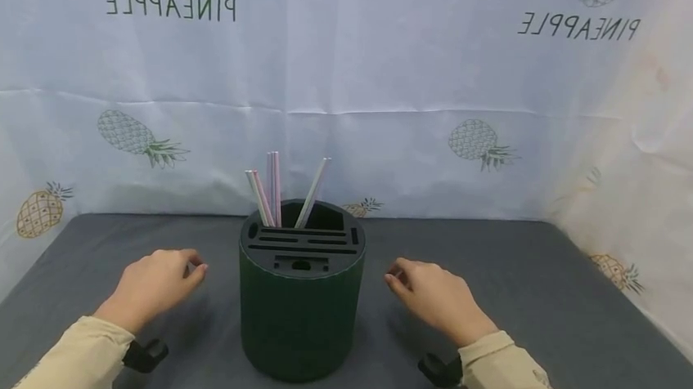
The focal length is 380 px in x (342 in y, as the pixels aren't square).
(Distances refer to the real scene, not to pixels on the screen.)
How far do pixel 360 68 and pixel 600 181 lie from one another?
0.529 meters

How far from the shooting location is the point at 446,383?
1.530ft

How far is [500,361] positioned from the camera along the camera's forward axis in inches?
16.72

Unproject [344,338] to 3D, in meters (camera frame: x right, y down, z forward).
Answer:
(-0.005, 0.208, 0.520)

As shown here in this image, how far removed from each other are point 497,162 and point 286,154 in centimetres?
41.7

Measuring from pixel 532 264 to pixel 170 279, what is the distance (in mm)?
637

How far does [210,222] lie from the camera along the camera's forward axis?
29.04 inches

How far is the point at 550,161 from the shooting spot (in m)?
0.764

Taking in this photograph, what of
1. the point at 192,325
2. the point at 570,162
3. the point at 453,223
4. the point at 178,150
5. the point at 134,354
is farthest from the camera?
the point at 453,223

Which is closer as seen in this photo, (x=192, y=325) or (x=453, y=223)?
(x=192, y=325)

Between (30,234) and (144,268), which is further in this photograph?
(30,234)

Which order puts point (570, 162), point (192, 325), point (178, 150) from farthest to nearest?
1. point (570, 162)
2. point (178, 150)
3. point (192, 325)

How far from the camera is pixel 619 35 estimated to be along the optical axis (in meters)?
0.608

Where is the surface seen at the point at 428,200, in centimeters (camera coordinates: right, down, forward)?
(16.6, 1.2, 80.4)

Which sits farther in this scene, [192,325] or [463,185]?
[463,185]

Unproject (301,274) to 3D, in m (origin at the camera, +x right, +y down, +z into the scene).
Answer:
(-0.047, 0.092, 0.399)

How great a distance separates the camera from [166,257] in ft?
1.509

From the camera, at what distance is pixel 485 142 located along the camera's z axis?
728 millimetres

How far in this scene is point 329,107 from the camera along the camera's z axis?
0.587 m

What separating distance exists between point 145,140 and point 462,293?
1.794 feet

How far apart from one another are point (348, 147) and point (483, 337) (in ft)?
1.230

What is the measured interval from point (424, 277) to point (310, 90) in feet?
1.100

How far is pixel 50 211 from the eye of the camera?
70.2cm
